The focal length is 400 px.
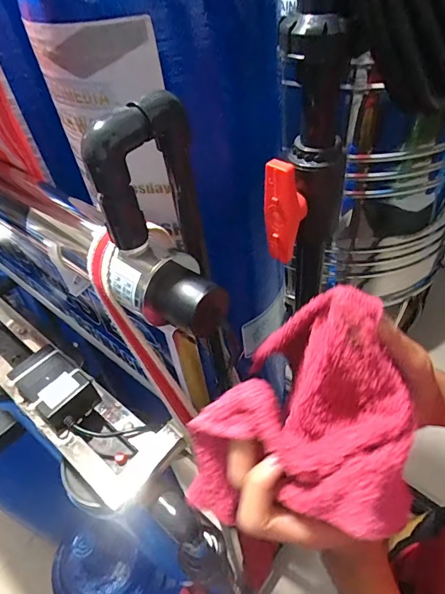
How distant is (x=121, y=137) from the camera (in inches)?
10.24

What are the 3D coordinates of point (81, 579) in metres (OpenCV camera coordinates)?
(-0.327, 0.653, 0.931)

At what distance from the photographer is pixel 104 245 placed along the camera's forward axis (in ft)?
1.050

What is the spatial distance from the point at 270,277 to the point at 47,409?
34.4 centimetres

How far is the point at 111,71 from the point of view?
0.343 meters

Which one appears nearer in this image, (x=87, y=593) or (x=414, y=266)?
(x=87, y=593)

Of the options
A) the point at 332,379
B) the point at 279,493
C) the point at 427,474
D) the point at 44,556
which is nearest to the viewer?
the point at 279,493

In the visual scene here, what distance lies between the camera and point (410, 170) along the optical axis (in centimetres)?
112.2

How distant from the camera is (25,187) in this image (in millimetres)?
417

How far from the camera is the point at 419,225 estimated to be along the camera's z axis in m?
2.004

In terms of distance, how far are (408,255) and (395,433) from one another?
1.216m

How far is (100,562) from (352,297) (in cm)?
98.3

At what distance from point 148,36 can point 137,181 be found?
135mm

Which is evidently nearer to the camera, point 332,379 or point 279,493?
point 279,493

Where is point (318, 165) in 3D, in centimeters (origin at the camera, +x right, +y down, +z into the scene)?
(8.6, -11.8, 36.4)

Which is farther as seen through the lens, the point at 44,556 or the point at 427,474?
the point at 44,556

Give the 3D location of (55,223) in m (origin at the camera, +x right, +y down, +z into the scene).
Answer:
(-0.158, -0.070, 0.380)

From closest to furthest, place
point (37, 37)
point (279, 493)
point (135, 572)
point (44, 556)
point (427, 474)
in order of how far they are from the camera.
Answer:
point (279, 493), point (37, 37), point (427, 474), point (135, 572), point (44, 556)

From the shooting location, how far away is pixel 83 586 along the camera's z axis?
3.051 ft

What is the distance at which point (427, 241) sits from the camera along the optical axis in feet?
4.251

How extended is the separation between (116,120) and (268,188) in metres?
0.158

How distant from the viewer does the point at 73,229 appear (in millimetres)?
368

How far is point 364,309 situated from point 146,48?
26.6 centimetres
